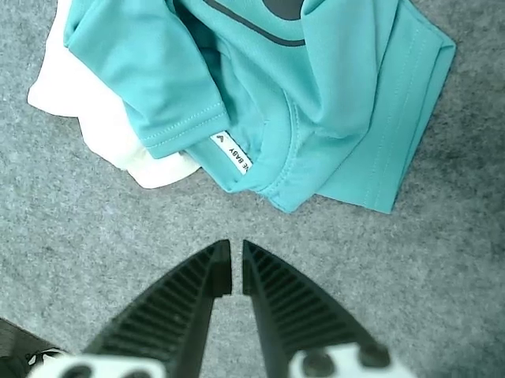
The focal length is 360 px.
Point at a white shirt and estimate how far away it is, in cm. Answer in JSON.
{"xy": [55, 94], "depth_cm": 25.4}
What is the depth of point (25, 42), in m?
0.278
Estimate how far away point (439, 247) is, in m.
0.227
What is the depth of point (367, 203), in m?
0.230
